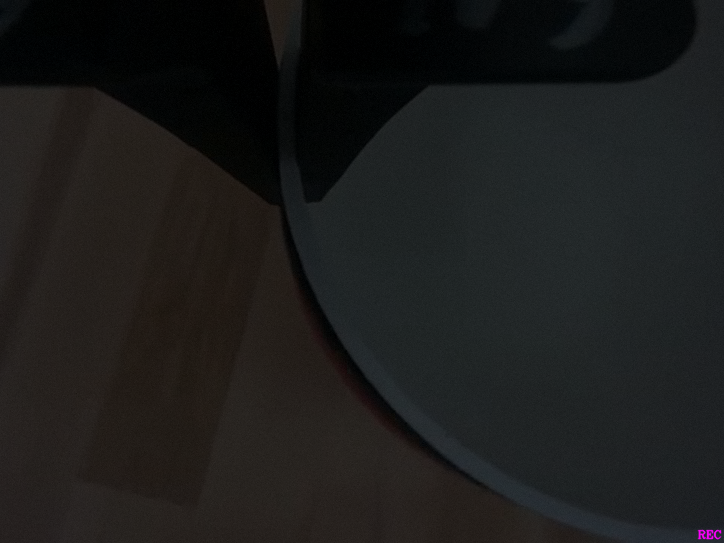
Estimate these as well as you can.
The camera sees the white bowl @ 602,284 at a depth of thirteen centimetres.
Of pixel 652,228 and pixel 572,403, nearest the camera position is pixel 572,403.
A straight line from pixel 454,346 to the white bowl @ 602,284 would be five centimetres long.
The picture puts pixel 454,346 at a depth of twelve centimetres.
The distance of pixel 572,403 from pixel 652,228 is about six centimetres.
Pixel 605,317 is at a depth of thirteen centimetres.
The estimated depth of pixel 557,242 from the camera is fourteen centimetres.
